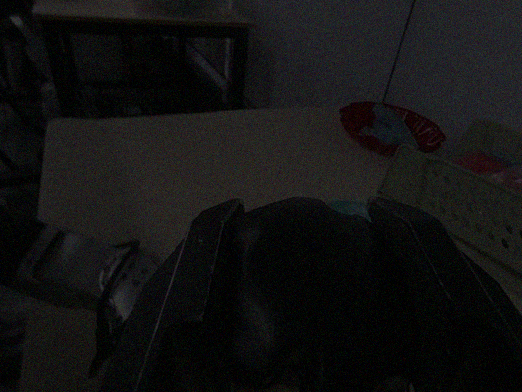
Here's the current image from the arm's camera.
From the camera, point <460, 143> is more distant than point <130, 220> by 17 cm.
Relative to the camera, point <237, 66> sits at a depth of 148 cm.
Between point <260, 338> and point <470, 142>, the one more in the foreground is point <260, 338>.
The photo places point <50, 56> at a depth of 125 cm.
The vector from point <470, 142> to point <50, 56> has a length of 134 cm.
